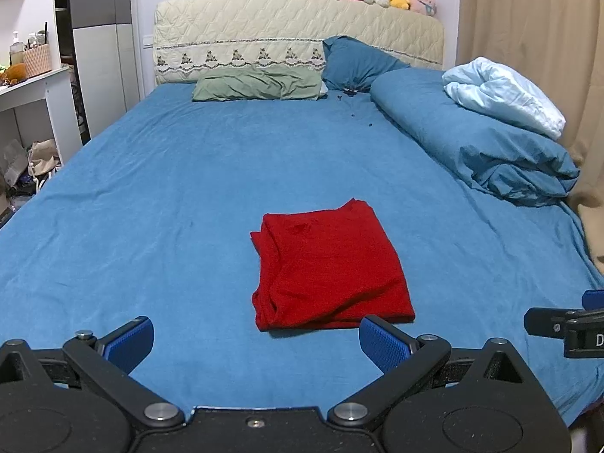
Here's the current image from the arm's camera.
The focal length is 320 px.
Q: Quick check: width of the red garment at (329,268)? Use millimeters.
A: 225
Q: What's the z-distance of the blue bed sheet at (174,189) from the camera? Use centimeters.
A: 73.4
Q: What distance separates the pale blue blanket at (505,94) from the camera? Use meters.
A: 0.625
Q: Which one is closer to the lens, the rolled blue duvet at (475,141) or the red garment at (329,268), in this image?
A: red garment
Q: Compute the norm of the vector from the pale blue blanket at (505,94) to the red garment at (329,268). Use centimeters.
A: 78.0
